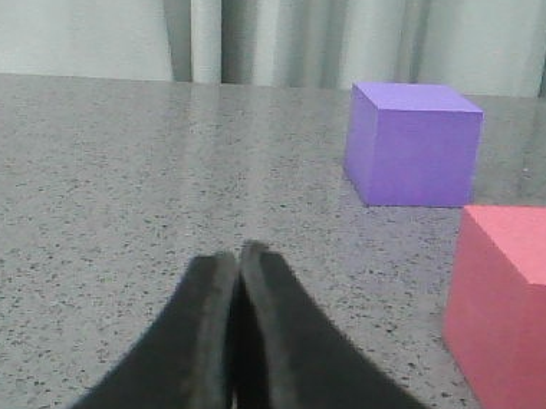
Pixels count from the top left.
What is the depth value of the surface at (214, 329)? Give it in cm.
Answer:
Approximately 9.3 centimeters.
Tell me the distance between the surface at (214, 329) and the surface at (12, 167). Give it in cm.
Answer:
Just about 37.2 centimeters.
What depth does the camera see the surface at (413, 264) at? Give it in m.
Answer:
I'd estimate 0.357 meters.
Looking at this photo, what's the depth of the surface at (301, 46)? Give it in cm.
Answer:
68.0 centimeters from the camera.
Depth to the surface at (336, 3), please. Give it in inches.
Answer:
Somewhere near 26.4 inches.
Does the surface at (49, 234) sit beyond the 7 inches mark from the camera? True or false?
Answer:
True.
